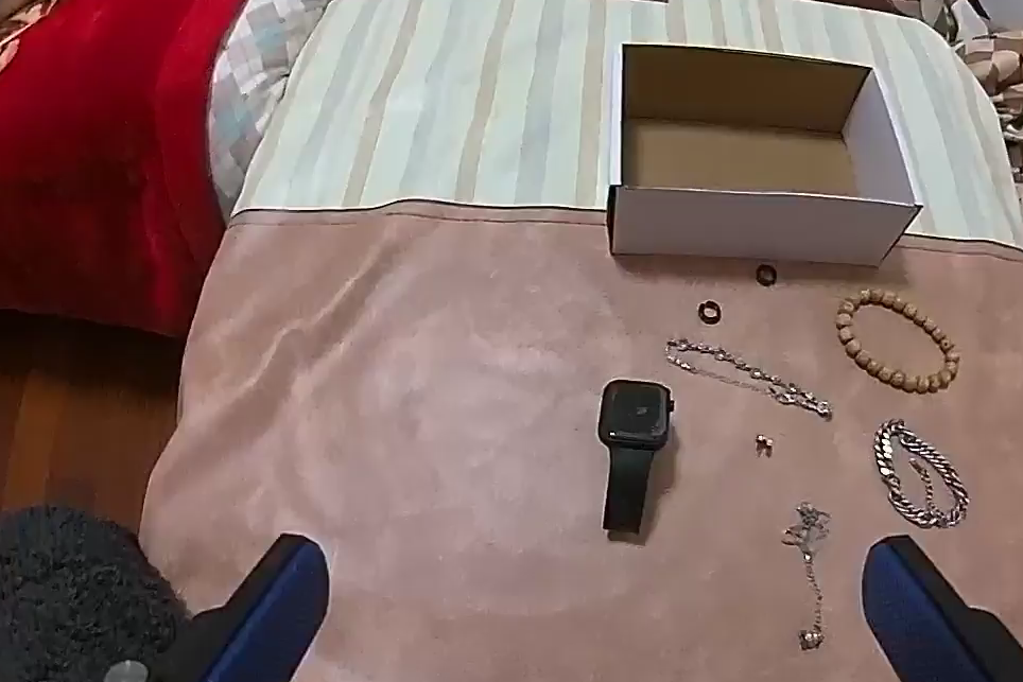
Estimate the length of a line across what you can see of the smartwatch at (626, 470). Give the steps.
Actual span ≈ 7.5 cm
Opposite edges: (618, 532), (640, 381)
Span in pixels = √((640 - 618)² + (532 - 381)²) = 153 px
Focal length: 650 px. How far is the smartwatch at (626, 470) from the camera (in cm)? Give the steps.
Depth = focal length × actual span / span in pixels = 650 × 7.5 / 153 = 31.9 cm
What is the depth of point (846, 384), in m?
0.361
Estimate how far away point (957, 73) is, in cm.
46.9
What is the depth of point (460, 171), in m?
0.417
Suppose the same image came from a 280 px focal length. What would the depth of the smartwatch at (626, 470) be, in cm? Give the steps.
Depth = focal length × actual span / span in pixels = 280 × 7.5 / 153 = 13.7 cm
